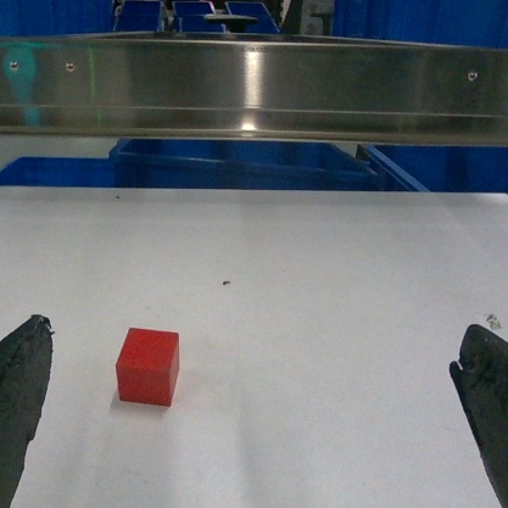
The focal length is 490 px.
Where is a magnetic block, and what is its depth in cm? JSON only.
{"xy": [149, 366], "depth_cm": 31.0}
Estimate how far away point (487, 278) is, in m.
0.460
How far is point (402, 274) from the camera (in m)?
0.462
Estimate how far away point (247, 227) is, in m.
0.527
